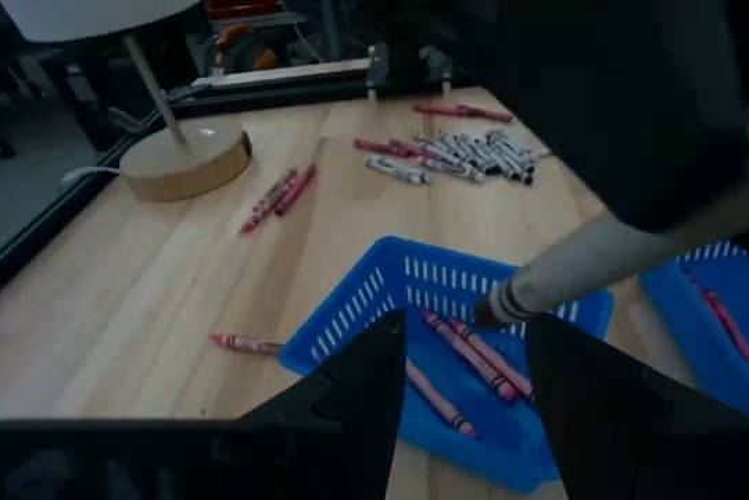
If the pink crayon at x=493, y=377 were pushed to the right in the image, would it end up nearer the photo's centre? No.
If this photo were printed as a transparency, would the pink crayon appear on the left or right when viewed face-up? Right.
